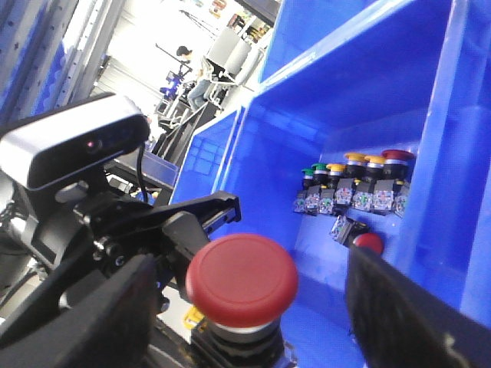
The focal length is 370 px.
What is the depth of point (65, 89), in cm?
90.6
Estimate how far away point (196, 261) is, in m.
0.131
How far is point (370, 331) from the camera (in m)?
0.100
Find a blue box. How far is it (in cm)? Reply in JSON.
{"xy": [397, 78], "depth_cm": 40.4}
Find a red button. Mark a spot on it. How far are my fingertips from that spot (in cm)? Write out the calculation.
Where the fingertips would meet: at (250, 278), depth ~ 11.7 cm
Red button: at (242, 277), depth ~ 12.4 cm
Forward = object depth - fingertip depth = 12.4 - 11.7 = 0.7 cm
Right of the fingertips ~ -0.3 cm
Down from the fingertips ~ 0.2 cm
Total distance = sqrt(forward**2 + right**2 + down**2) = sqrt(0.7**2 + (-0.3)**2 + 0.2**2) = 0.8 cm
